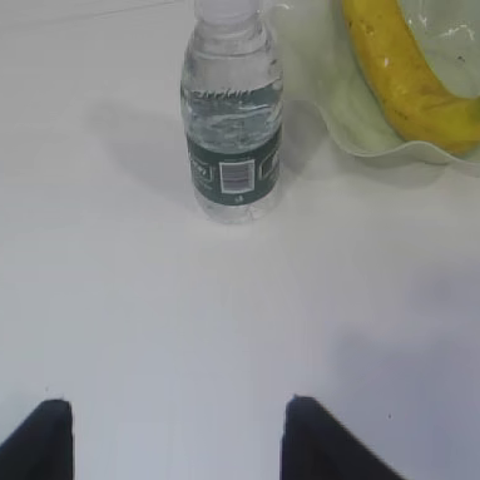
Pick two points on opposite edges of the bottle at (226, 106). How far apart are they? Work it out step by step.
True span ≈ 5.6 cm
Edges: (181, 106), (281, 106)
Span in pixels = 281 - 181 = 100 px
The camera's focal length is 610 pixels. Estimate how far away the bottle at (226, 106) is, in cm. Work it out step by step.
Depth = focal length * true span / span in pixels = 610 * 5.6 / 100 = 34.2 cm
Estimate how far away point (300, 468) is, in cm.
10.5
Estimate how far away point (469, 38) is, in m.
0.465
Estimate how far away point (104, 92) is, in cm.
49.8
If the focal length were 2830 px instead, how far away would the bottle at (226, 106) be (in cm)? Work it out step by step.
Depth = focal length * true span / span in pixels = 2830 * 5.6 / 100 = 158.5 cm
